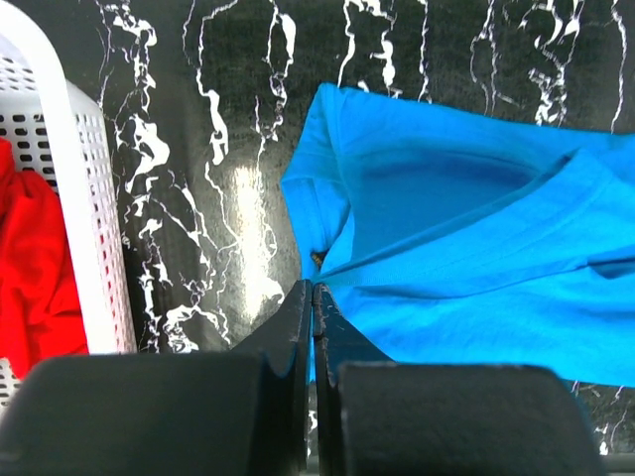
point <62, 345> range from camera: 11.5in
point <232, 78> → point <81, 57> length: 4.3in
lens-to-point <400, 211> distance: 11.0in
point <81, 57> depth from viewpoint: 10.8in
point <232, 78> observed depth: 10.9in
